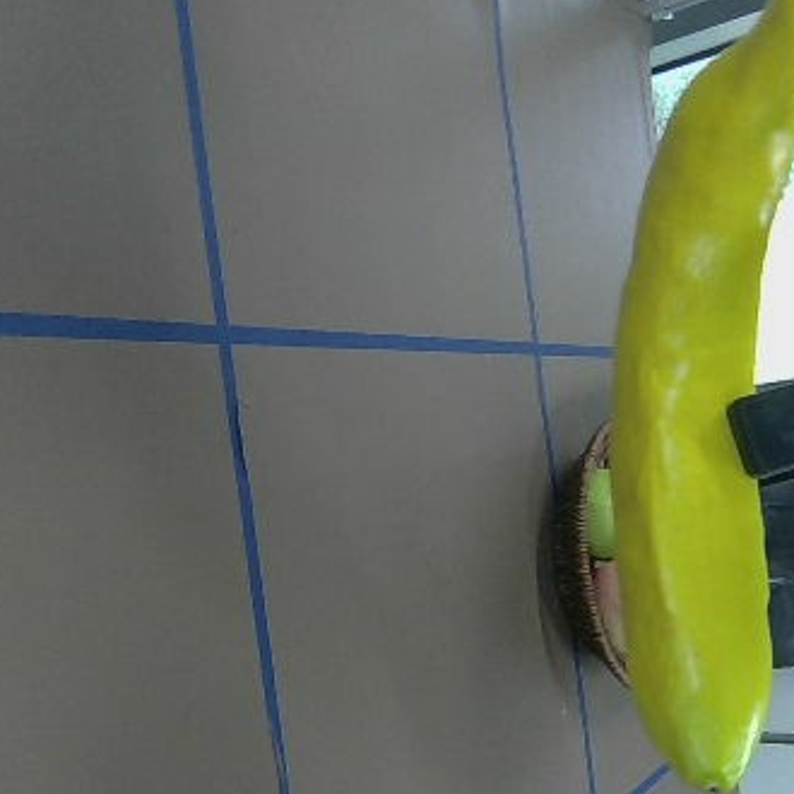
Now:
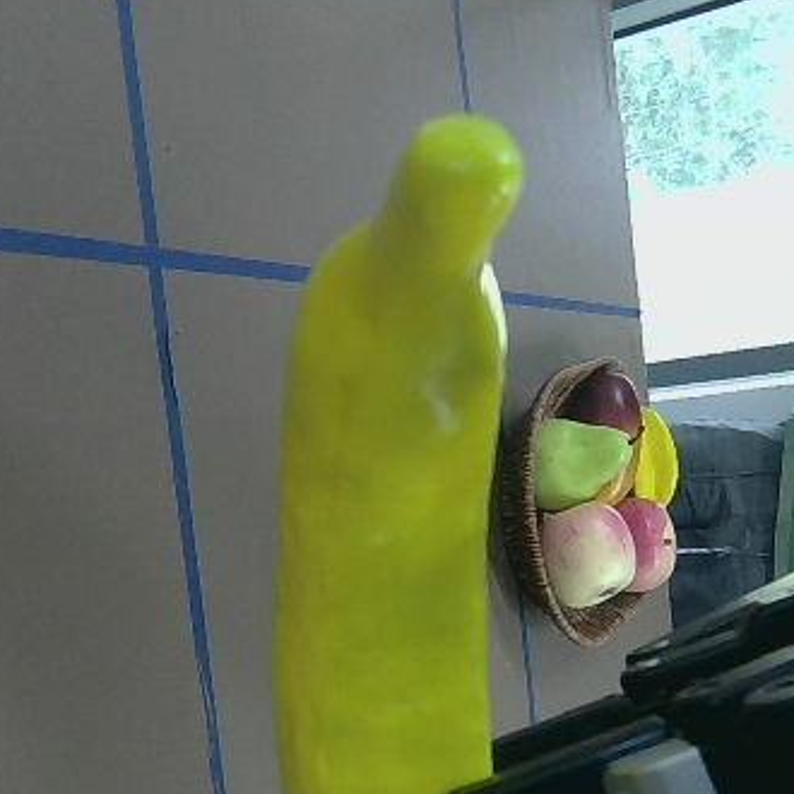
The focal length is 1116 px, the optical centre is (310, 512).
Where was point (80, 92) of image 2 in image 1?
[154, 183]
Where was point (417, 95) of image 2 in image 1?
[466, 159]
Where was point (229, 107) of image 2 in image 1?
[291, 186]
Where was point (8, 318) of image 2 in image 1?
[92, 403]
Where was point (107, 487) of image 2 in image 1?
[184, 557]
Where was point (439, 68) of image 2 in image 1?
[486, 131]
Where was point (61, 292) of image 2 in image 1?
[140, 374]
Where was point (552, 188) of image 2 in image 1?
[596, 239]
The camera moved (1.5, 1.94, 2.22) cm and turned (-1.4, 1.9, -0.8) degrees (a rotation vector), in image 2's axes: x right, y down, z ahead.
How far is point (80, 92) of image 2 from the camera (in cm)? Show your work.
In image 1: (154, 183)
Lens distortion: small
With the camera's turn undone = (154, 183) rotated by (1.4, -1.9, 0.8) degrees = (120, 149)
Disparity in y = 149 - 92 = 57 px
Pixels from centre = 149 - 512 = -363 px
Depth = (focal length * move down - pixels from centre * move ahead) / disparity = (1116 * 1.94 - (-363) * 2.22) / 57 = (2165.04 - (-805.86)) / 57 = 2970.9 / 57 = 52.1 cm
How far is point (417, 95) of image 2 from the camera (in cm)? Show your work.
In image 1: (466, 159)
Lens distortion: small
With the camera's turn undone = (466, 159) rotated by (1.4, -1.9, 0.8) degrees = (435, 132)
Disparity in y = 132 - 95 = 37 px
Pixels from centre = 132 - 512 = -380 px
Depth = (focal length * move down - pixels from centre * move ahead) / disparity = (1116 * 1.94 - (-380) * 2.22) / 37 = (2165.04 - (-843.6)) / 37 = 3008.64 / 37 = 81.3 cm
